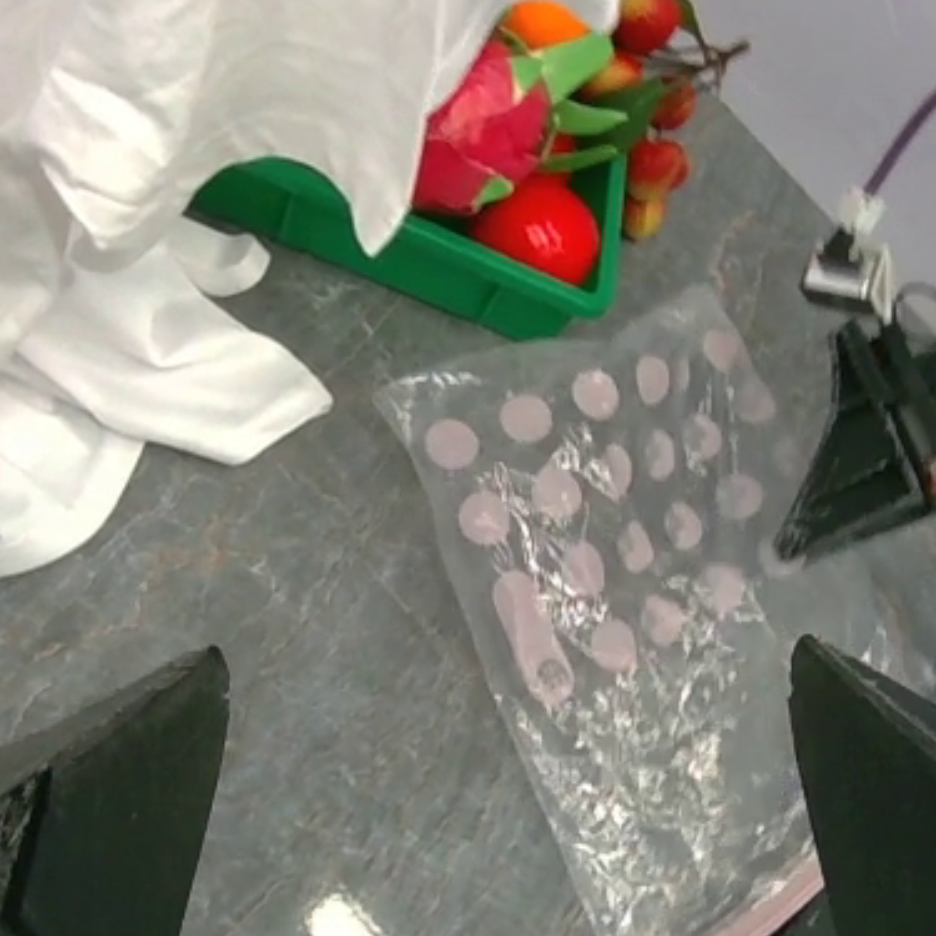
With the gripper as reference, the bag near [630, 570] sits to the right.
